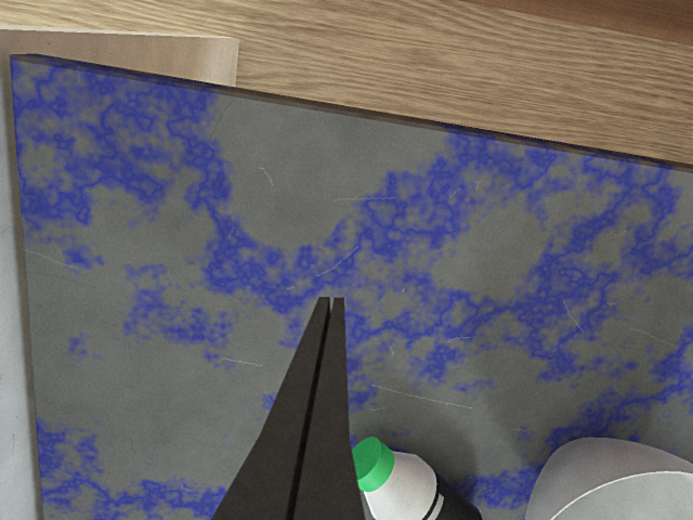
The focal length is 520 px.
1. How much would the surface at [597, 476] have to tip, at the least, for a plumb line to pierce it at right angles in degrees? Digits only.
79
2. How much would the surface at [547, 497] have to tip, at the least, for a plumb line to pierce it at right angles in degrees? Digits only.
72
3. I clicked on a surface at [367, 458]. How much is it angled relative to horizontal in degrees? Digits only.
90
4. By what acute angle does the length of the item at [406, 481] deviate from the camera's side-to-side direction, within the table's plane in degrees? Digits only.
48
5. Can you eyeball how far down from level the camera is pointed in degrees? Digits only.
67
